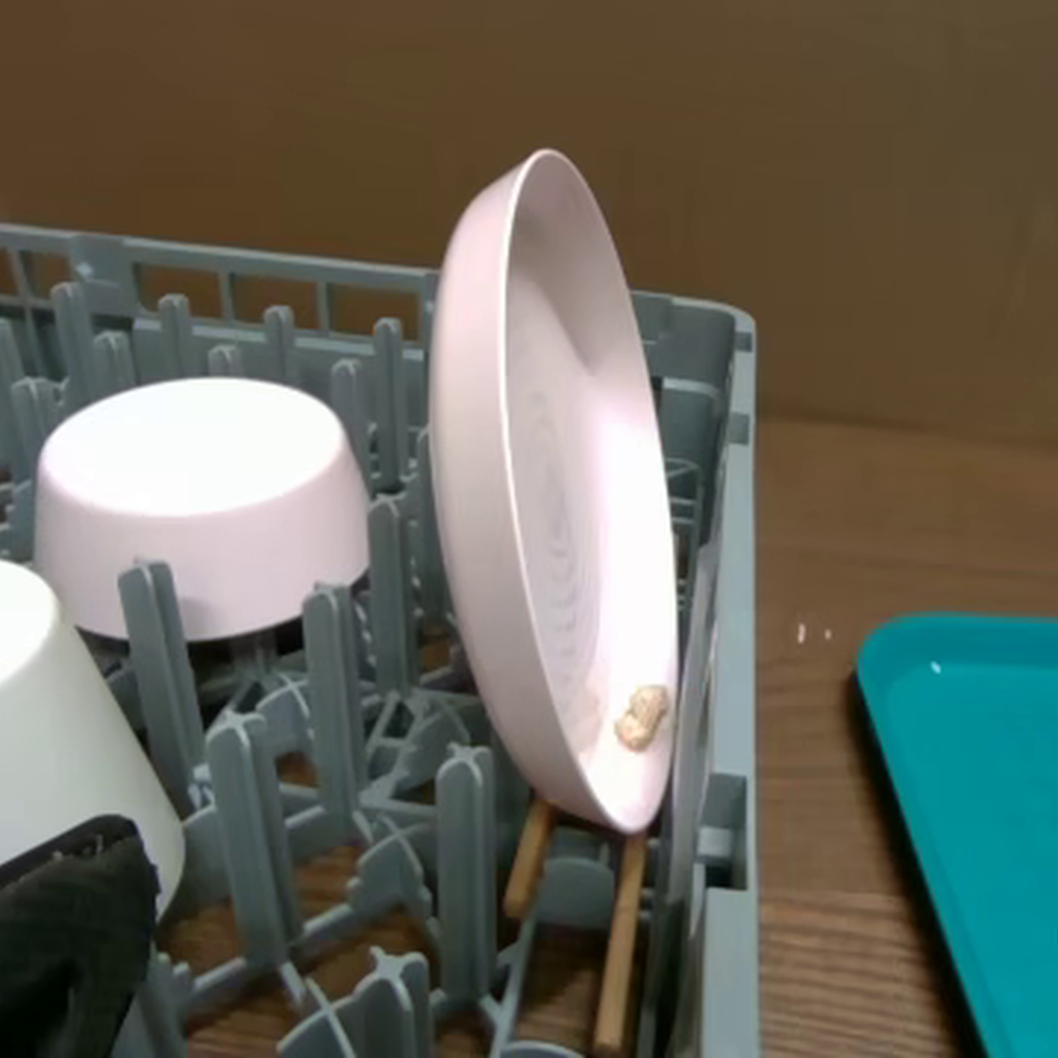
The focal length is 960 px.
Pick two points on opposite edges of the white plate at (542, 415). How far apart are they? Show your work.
Physical span ≈ 14.3 cm
Edge pixels: (508, 174), (594, 817)
Apparent span = √((594 - 508)² + (817 - 174)²) = 649 px
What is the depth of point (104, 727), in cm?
21.4
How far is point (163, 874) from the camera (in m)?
0.229
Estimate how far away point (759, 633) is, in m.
0.413
